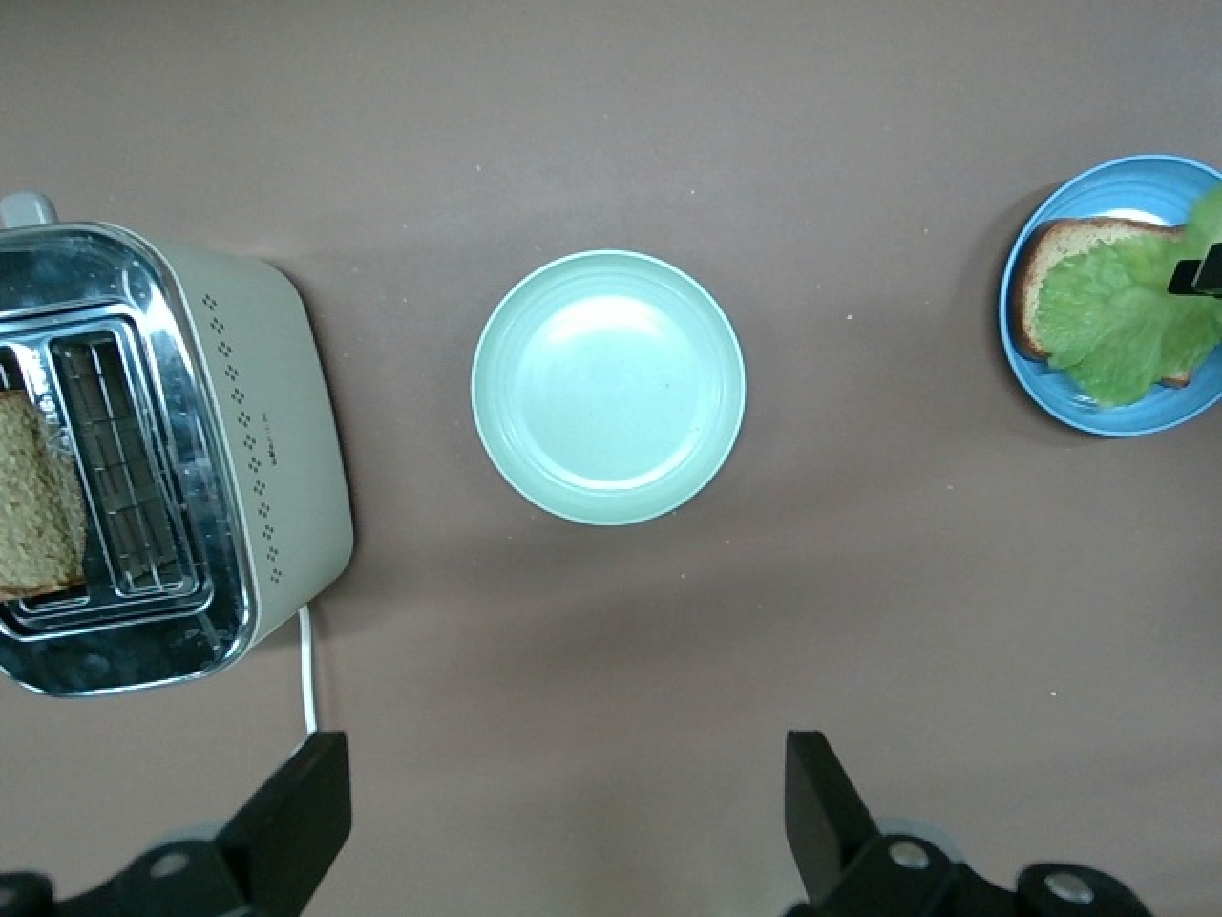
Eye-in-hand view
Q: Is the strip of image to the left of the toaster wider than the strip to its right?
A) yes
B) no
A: B
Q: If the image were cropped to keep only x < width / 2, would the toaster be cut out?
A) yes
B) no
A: B
